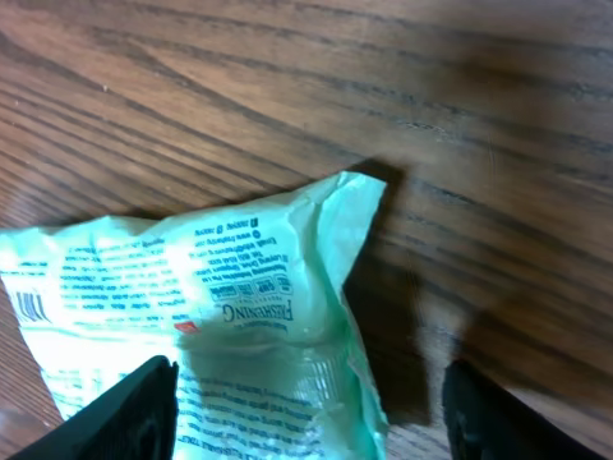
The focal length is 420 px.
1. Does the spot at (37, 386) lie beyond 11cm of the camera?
yes
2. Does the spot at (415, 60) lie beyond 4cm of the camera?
yes
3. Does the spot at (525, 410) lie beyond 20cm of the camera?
no
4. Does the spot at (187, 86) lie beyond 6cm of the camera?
yes
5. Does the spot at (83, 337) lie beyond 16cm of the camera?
no
